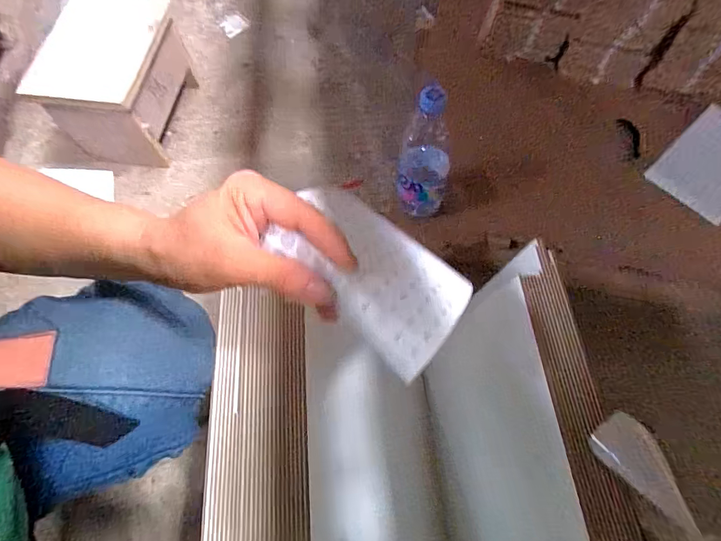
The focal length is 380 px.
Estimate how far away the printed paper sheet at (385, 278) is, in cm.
23.6
